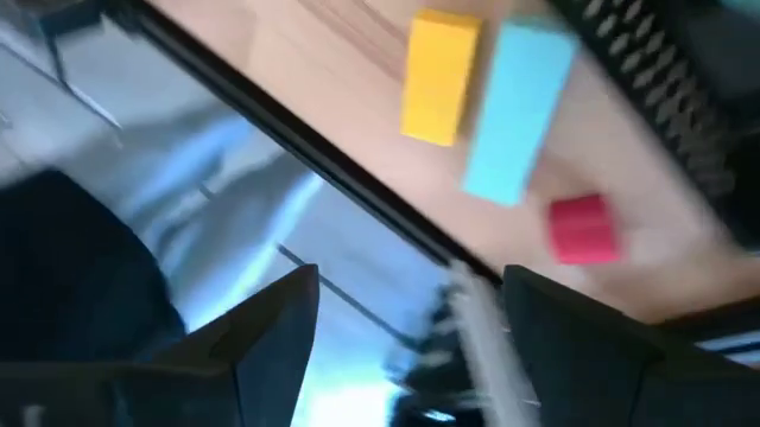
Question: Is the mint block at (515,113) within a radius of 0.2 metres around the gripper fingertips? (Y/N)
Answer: Y

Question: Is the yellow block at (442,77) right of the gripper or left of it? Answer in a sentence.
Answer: To grasp the yellow block at (442,77), the jaws have to slide right.

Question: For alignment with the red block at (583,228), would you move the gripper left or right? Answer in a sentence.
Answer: Relative to the gripper, the red block at (583,228) is on the right.

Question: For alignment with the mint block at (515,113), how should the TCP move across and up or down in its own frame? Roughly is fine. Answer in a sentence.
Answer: Aligning the claw with the mint block at (515,113) in the gripper's own frame takes 0.05 metres right and 0.04 metres up.

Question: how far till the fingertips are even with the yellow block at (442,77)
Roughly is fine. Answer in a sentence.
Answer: Depth-wise, along the approach, the yellow block at (442,77) lies in front of the fingers by 0.09 metres.

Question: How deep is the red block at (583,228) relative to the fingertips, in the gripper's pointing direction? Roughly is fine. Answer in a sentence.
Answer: To be level with the red block at (583,228), the gripper must still advance 0.08 metres.

